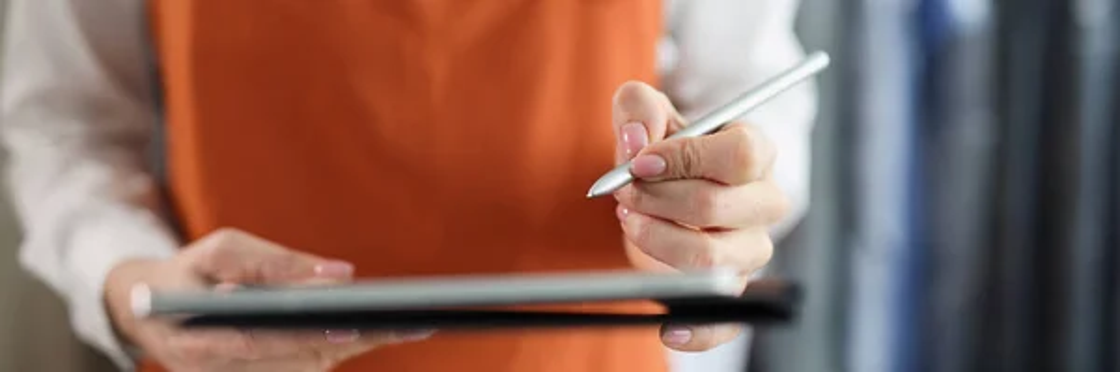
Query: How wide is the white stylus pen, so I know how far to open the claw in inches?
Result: The span of the white stylus pen from edge to edge is 0.3 inches.
